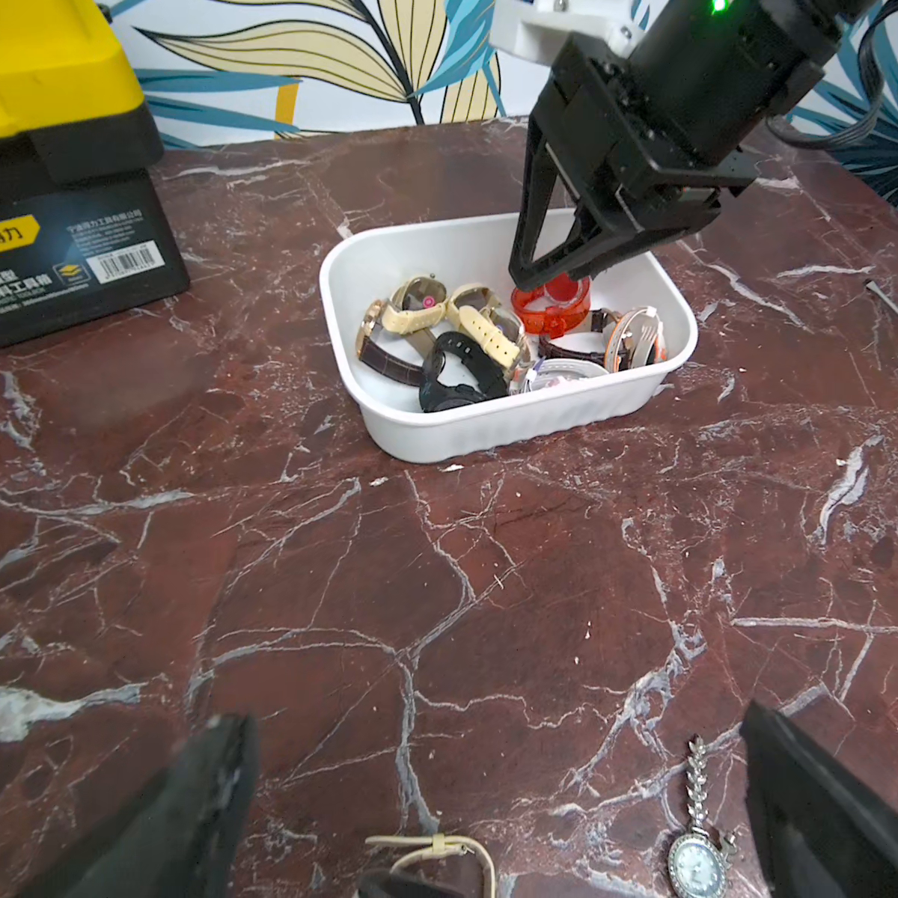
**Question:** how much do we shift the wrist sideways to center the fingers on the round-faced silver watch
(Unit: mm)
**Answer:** 94mm right

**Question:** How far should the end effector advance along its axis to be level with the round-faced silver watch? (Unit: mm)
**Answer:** Roughly 68mm

